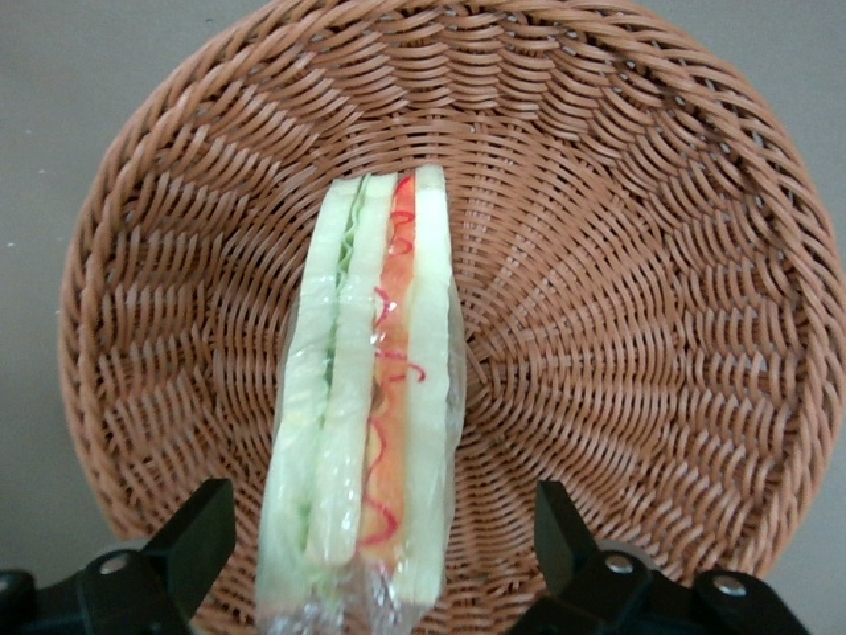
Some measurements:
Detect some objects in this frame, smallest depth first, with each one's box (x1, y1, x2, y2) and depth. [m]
1. plastic wrapped sandwich: [256, 165, 465, 634], 0.129 m
2. brown wicker basket: [59, 0, 846, 634], 0.219 m

